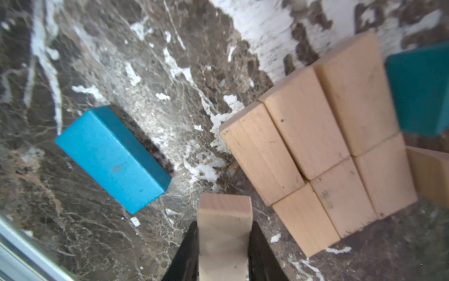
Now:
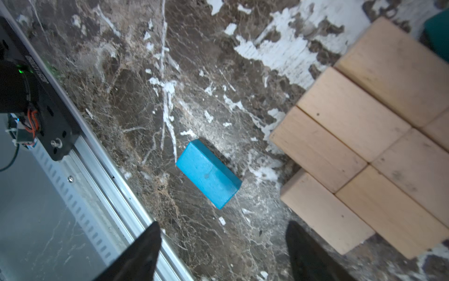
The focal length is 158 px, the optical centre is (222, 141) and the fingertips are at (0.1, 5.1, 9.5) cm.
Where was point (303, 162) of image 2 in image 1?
[249, 171]
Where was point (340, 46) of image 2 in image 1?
[322, 45]
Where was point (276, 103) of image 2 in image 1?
[236, 89]
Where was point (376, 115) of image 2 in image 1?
[330, 136]
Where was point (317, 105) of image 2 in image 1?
[285, 110]
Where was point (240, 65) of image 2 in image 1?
[200, 10]
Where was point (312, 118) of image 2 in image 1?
[275, 124]
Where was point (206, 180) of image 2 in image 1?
[114, 174]
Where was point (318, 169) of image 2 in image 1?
[261, 181]
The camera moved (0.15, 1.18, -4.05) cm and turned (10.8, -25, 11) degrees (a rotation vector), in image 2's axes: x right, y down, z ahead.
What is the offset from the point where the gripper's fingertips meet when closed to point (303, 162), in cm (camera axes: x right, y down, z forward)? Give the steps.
Same point in image 1: (249, 171)
Lens distortion: small
Without the rotation = (249, 171) rotated by (-10.8, 25, -11) degrees = (347, 199)
Parallax in x = 347 − 303 = 44 px
Pixels from centre = 347 − 222 = 125 px
Depth = (focal length × move right − pixels from centre × move ahead) ÷ parallax = (158 × 0.15 − 125 × (-4.05)) ÷ 44 = (23.7 − (-506.25)) ÷ 44 = 529.95 ÷ 44 = 12.0 cm
Right of the camera = (x − centre x) × depth ÷ focal length = (303 − 222) × 12.0 ÷ 158 = 6.2 cm
Down from the camera = (y − centre y) × depth ÷ focal length = (162 − 141) × 12.0 ÷ 158 = 1.6 cm
Offset = (right, down, depth) − fingertips = (6.2, 1.6, 12.0) − (0.1, 5.1, 9.5) = (6.1, -3.5, 2.5) cm
Would the fingertips close on that exact spot? no
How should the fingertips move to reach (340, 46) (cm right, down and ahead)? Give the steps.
Same point in image 1: (322, 45)
Lens distortion: small
Without the rotation = (322, 45) rotated by (-10.8, 25, -11) degrees = (409, 20)
Parallax in x = 409 − 340 = 69 px
Pixels from centre = 409 − 222 = 187 px
Depth = (focal length × move right − pixels from centre × move ahead) ÷ parallax = (158 × 0.15 − 187 × (-4.05)) ÷ 69 = (23.7 − (-757.35)) ÷ 69 = 781.05 ÷ 69 = 11.3 cm
Right of the camera ≈ 8.5 cm
Down from the camera ≈ -6.4 cm
Offset = (right, down, depth) − fingertips = (8.5, -6.4, 11.3) − (0.1, 5.1, 9.5) = (8.4, -11.5, 1.8) cm
Would the fingertips close on that exact spot? no
